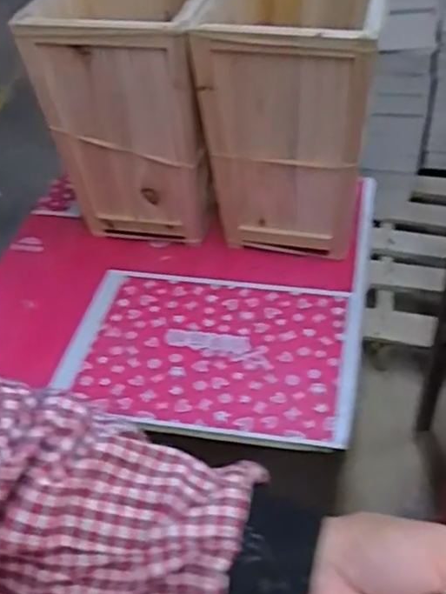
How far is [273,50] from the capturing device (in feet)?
2.67

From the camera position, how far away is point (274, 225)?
1056 mm

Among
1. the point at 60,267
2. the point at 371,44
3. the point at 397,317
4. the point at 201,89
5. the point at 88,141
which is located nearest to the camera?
the point at 371,44

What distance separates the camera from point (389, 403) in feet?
4.35

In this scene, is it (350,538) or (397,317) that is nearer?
(350,538)

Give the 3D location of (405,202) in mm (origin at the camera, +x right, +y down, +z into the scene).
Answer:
(502, -261, 1738)

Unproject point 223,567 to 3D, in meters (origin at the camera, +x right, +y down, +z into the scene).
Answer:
(0.001, 0.131, 0.311)

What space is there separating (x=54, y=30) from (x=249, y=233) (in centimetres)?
42.1

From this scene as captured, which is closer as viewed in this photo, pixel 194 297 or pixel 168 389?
pixel 168 389

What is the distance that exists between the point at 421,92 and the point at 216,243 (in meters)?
0.72

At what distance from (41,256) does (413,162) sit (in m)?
1.01

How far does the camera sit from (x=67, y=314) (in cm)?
105.5

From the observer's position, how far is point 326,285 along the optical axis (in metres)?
1.02

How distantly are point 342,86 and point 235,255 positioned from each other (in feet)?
1.12

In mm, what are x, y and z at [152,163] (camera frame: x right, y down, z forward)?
(-108, -206, 1002)

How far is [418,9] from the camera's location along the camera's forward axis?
5.057 ft

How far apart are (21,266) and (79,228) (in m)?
0.14

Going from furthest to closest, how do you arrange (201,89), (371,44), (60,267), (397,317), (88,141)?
1. (397,317)
2. (60,267)
3. (88,141)
4. (201,89)
5. (371,44)

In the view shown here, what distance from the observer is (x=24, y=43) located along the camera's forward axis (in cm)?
88.6

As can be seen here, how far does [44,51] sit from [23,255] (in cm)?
37.4

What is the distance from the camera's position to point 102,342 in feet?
3.17

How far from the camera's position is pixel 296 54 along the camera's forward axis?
0.82 metres

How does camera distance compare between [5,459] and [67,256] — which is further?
[67,256]
